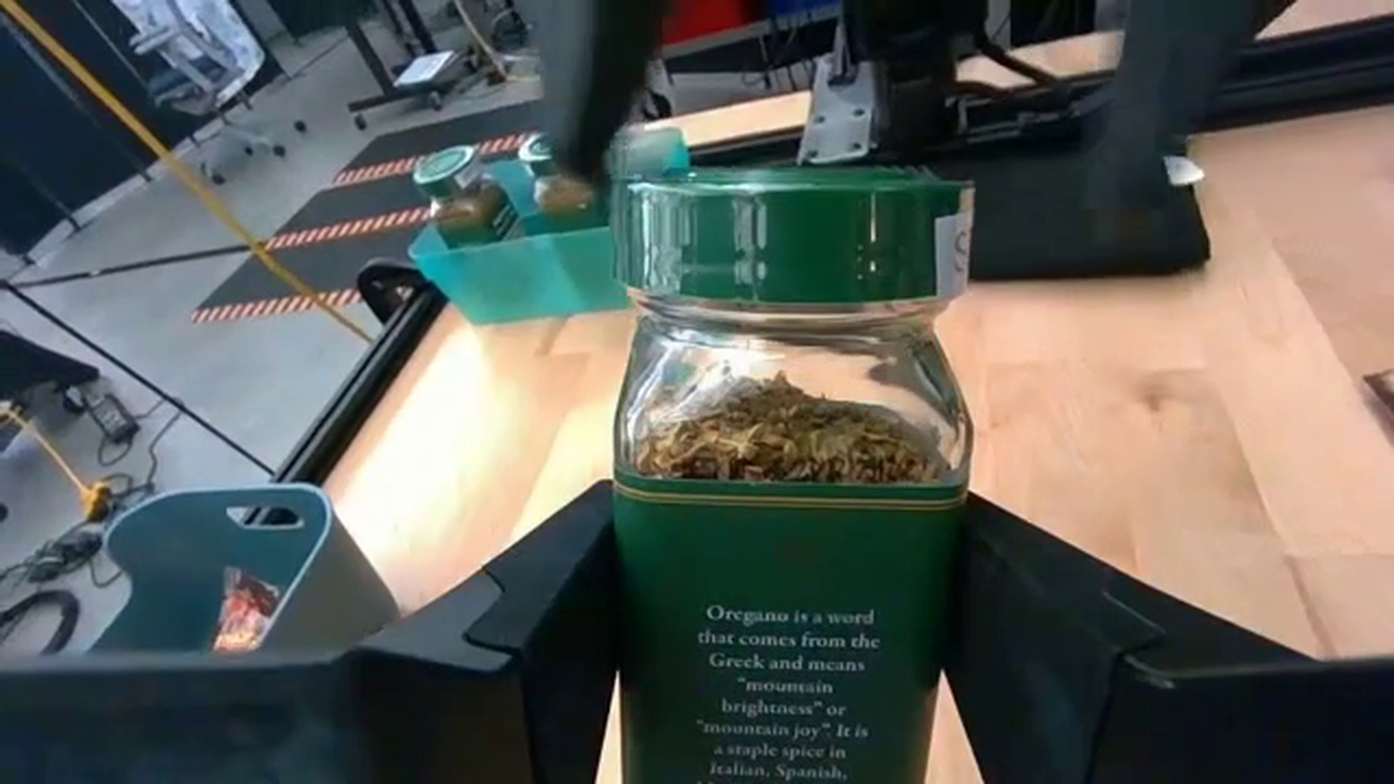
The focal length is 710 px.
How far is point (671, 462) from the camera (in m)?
0.081
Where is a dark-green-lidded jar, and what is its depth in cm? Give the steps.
Location: (796, 432)
Edge pixels: (615, 475), (965, 475)
Apparent size = 965 - 615 = 350 px
Real size ≈ 4.1 cm
Depth = focal length × real size / apparent size = 710 × 4.1 / 350 = 8.3 cm
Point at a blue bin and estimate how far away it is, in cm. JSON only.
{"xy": [181, 536], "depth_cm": 34.6}
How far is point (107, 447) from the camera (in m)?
2.370
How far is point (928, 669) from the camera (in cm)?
8.8
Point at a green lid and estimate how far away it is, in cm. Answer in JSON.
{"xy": [763, 236], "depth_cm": 7.2}
